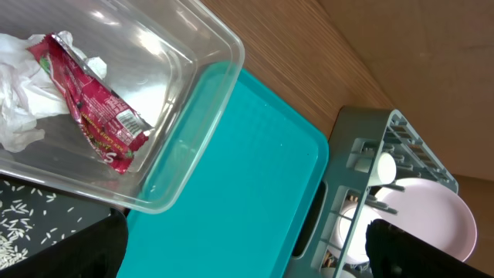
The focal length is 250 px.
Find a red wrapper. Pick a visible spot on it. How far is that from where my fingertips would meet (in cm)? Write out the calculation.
Where the fingertips would meet: at (245, 228), depth ≈ 9.5 cm
Red wrapper: at (110, 122), depth ≈ 26.1 cm
Ahead = object depth − fingertip depth = 26.1 − 9.5 = 16.6 cm
Right of the fingertips ≈ -14.3 cm
Down from the fingertips ≈ -5.2 cm
Total distance = √(ahead² + right² + down²) = √(16.6² + (-14.3)² + (-5.2)²) = 22.5 cm
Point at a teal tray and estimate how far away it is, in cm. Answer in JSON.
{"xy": [224, 235], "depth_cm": 38.6}
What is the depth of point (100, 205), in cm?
28.2
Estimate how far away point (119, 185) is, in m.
0.288
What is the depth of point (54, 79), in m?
0.220
